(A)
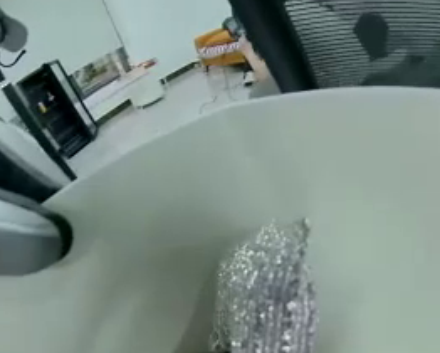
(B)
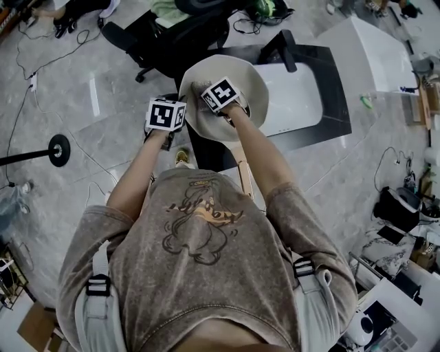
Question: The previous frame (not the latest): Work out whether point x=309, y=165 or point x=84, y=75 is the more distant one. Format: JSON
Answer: {"estimate": "point x=84, y=75"}

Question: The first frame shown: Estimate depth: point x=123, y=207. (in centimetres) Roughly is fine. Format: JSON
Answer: {"estimate_cm": 11}

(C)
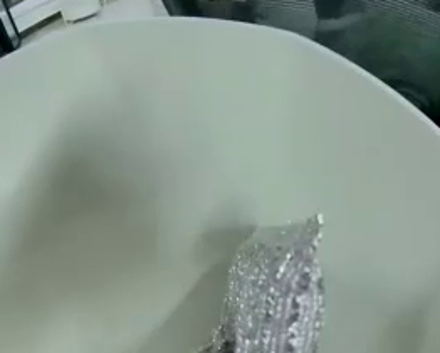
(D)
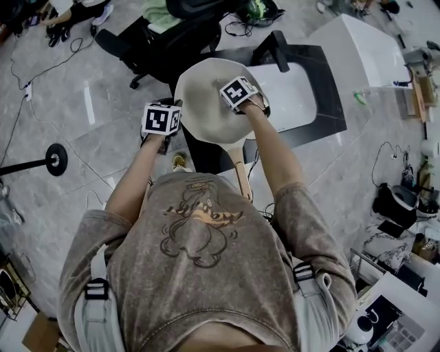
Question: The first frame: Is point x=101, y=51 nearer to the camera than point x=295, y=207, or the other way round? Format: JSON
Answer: {"estimate": "point x=295, y=207"}

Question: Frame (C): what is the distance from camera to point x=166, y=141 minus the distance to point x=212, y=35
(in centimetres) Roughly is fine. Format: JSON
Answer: {"estimate_cm": 2}

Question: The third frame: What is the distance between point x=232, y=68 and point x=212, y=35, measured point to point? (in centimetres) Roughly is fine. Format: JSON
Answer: {"estimate_cm": 2}

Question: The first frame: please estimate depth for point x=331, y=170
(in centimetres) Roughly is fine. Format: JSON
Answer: {"estimate_cm": 10}

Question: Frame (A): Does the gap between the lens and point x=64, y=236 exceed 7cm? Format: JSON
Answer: {"estimate": true}

